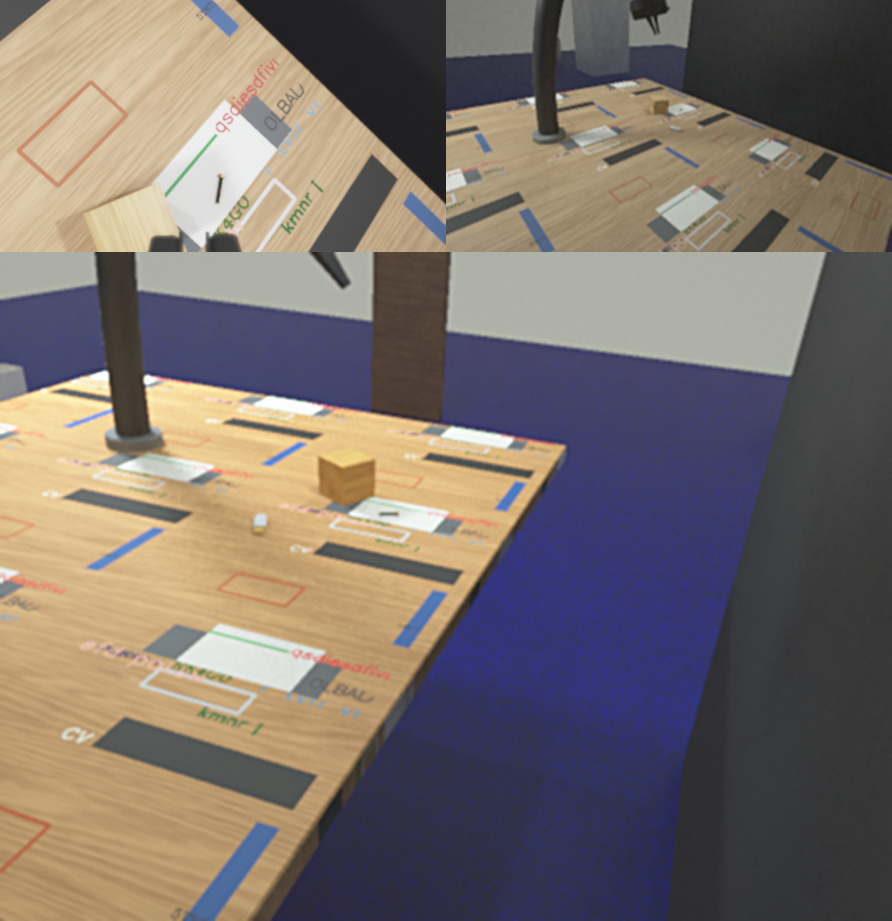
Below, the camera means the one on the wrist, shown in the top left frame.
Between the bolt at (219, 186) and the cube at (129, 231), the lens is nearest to the cube.
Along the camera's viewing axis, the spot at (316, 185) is 44 cm out.
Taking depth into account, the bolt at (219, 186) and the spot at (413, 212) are 23 cm apart.
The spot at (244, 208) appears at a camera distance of 41 cm.
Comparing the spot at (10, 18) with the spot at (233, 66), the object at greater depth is the spot at (233, 66).
